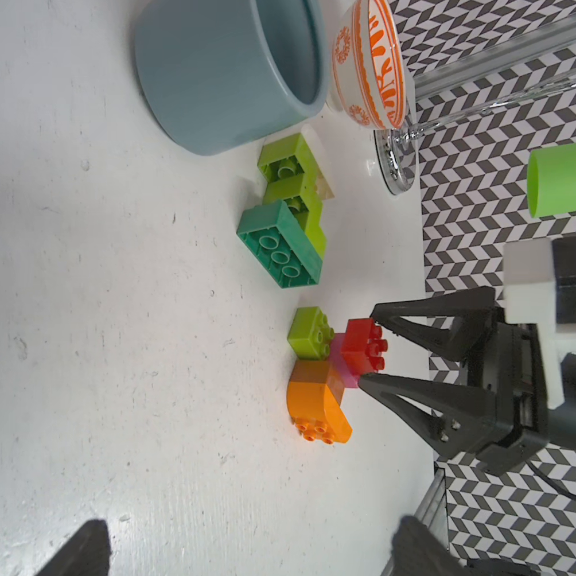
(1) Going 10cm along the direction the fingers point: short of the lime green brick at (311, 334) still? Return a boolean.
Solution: True
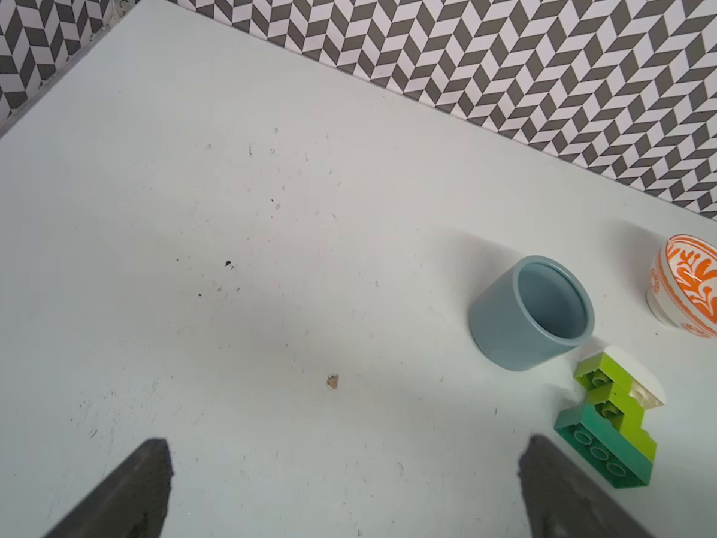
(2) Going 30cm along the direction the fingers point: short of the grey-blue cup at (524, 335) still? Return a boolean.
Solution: False
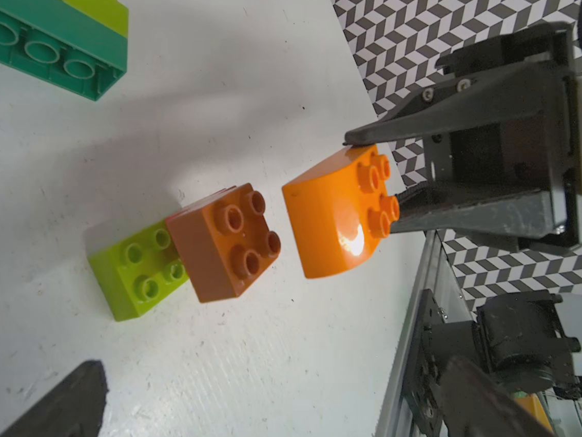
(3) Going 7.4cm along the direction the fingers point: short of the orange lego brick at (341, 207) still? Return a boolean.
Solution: False
